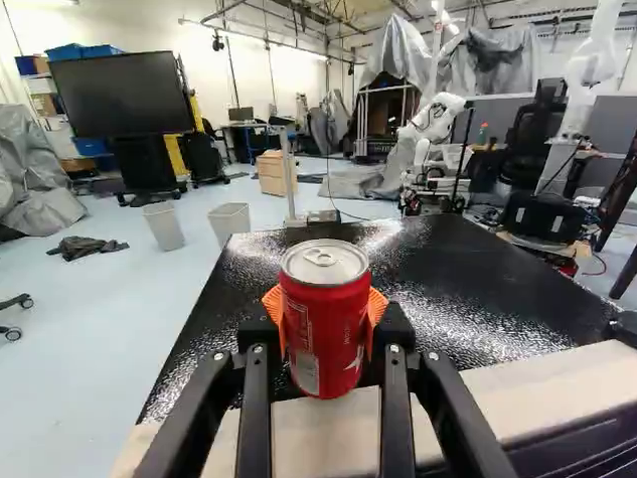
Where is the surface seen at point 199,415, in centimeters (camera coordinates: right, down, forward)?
(-4.7, 7.0, 9.5)

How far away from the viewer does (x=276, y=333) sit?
0.447 feet

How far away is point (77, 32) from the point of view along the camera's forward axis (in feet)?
13.556

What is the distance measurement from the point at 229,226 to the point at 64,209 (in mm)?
2761

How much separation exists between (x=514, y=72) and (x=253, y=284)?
174.60 inches

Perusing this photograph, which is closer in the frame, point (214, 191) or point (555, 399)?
point (555, 399)

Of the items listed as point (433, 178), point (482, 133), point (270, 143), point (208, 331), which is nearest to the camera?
point (208, 331)

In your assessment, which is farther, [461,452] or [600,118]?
[600,118]

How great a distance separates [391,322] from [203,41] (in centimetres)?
740.7

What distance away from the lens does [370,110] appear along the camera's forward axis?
4.751m

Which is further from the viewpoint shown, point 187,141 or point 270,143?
point 270,143

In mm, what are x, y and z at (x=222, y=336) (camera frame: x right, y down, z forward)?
(-102, 105, 258)

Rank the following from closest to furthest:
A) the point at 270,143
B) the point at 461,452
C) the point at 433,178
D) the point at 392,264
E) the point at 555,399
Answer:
the point at 461,452 → the point at 555,399 → the point at 392,264 → the point at 433,178 → the point at 270,143

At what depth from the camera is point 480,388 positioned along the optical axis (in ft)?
0.581

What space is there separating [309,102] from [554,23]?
623.2 cm

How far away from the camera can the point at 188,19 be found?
5.198 meters

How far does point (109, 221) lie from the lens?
3148 millimetres

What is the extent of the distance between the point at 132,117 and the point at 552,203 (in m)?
4.261

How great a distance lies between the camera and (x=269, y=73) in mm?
6886

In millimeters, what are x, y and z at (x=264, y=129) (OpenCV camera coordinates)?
(-1411, -2848, 6476)

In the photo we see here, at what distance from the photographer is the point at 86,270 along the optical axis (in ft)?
6.686

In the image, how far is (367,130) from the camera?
5124 mm

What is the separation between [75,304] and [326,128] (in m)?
7.056
